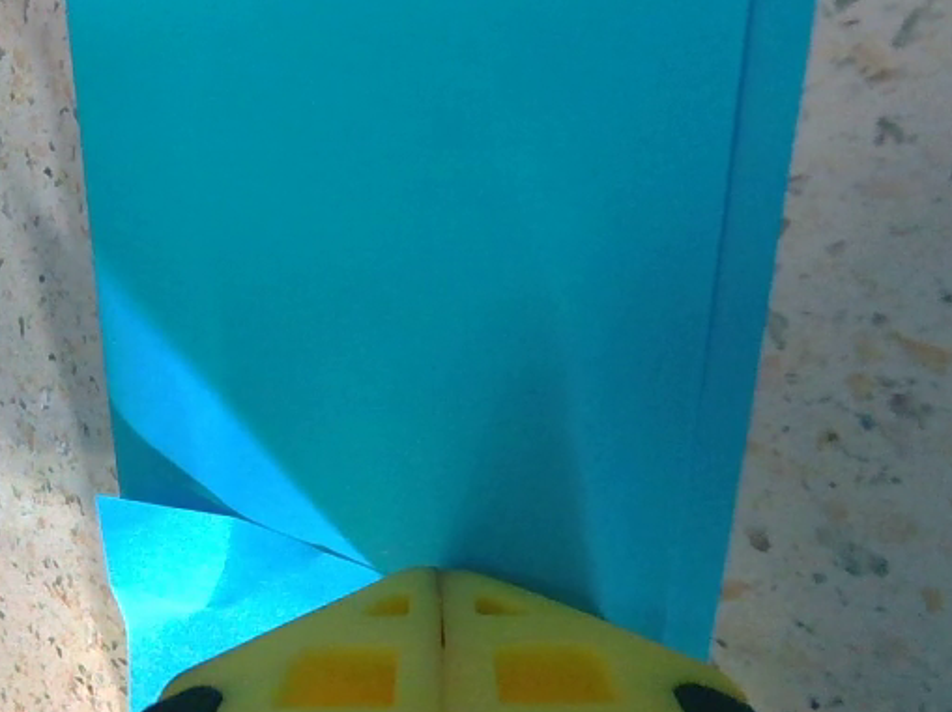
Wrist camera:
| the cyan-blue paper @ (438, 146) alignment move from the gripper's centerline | Left 0.1 cm, then up 5.4 cm. |
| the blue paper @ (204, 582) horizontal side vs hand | Left. |
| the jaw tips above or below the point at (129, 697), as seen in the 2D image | Above. |
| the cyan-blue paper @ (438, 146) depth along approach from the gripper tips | 1.7 cm. |
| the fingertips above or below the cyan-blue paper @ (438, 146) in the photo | Below. |
